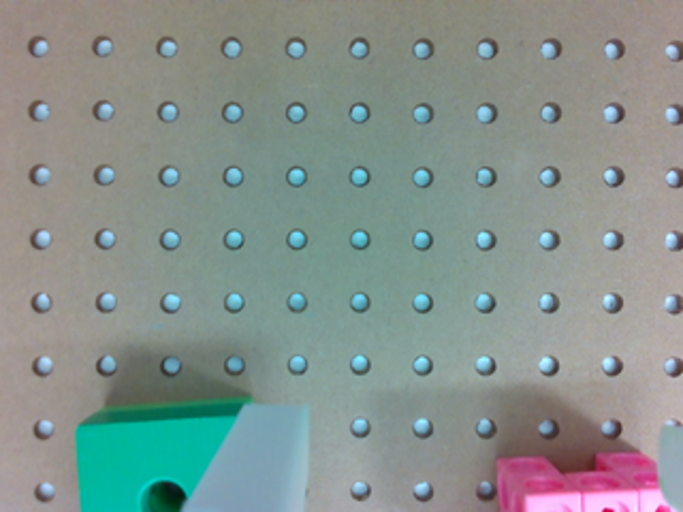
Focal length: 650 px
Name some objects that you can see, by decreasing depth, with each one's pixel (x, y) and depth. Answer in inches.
1. pink plastic block: [605, 461], 10.2 in
2. pink plastic block: [645, 481], 9.5 in
3. pink plastic block: [523, 483], 9.4 in
4. green block: [129, 457], 9.2 in

